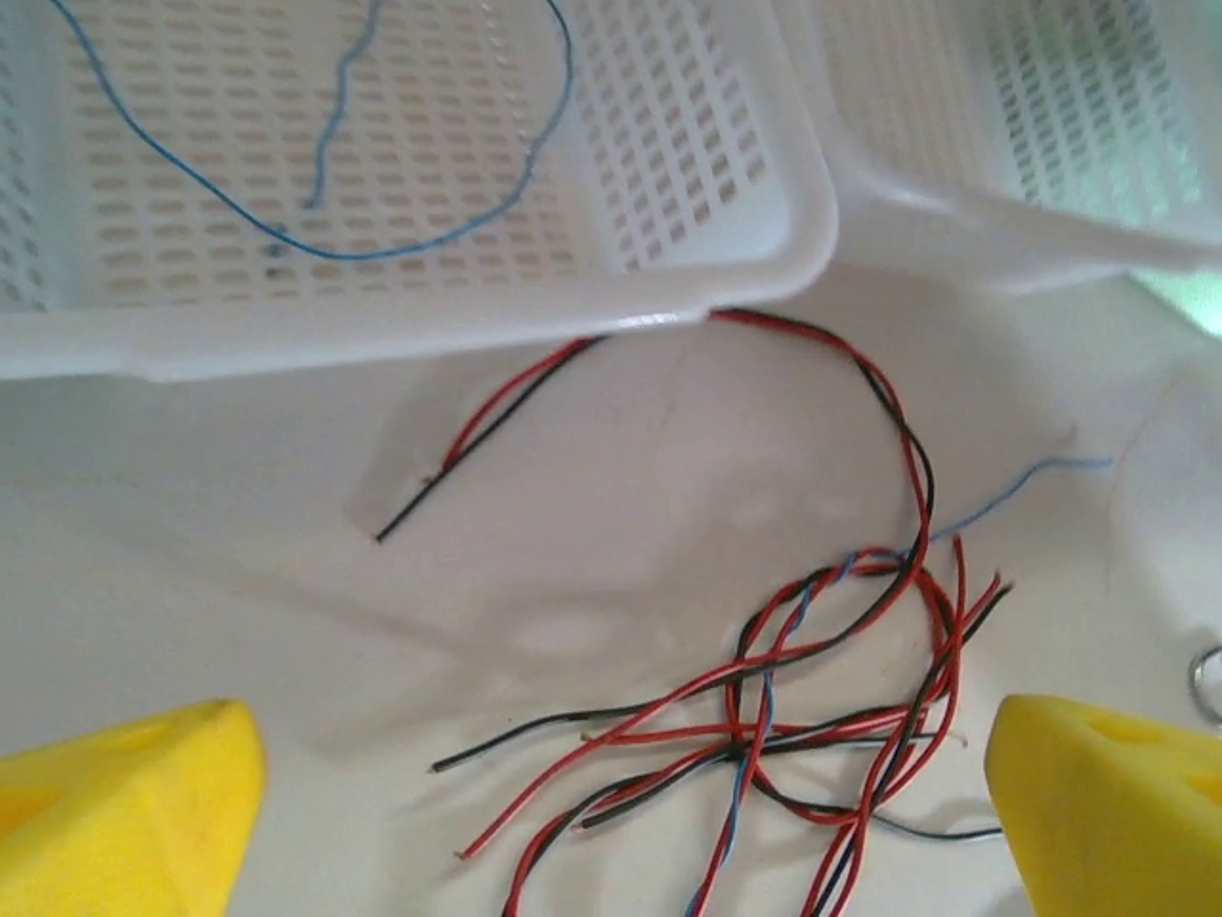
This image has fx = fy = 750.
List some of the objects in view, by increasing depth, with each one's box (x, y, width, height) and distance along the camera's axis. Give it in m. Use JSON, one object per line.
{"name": "white plastic basket", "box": [0, 0, 836, 378], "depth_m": 0.282}
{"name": "blue wire", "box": [304, 0, 82, 210], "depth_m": 0.310}
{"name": "red and black wire", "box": [376, 309, 634, 608], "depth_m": 0.311}
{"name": "white plastic basket", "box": [785, 0, 437, 290], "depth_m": 0.447}

